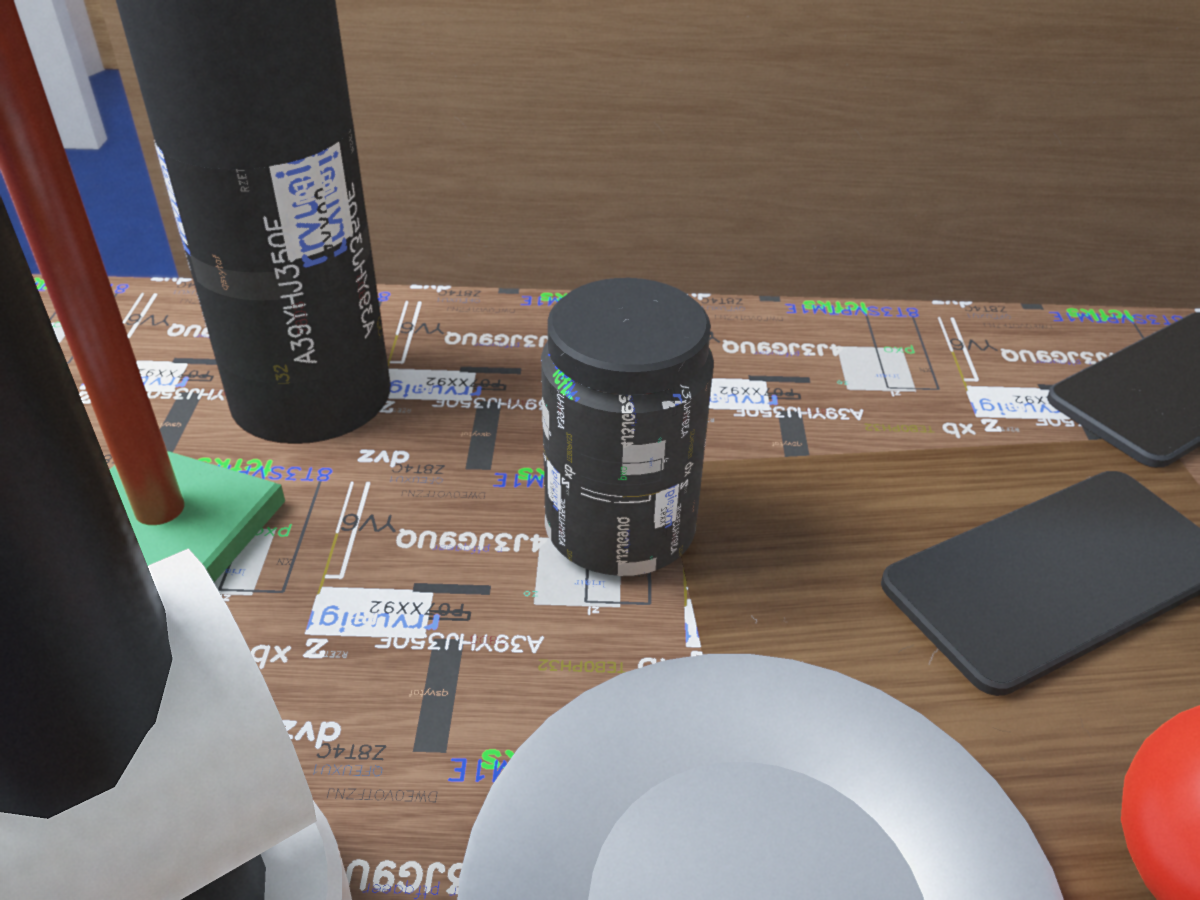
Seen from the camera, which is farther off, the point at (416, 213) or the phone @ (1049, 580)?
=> the point at (416, 213)
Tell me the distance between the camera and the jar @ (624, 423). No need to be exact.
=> Close to 0.41 m.
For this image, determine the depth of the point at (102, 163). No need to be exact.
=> The depth is 2.39 m.
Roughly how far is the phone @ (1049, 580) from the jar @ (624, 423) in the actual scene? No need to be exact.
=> roughly 0.21 m
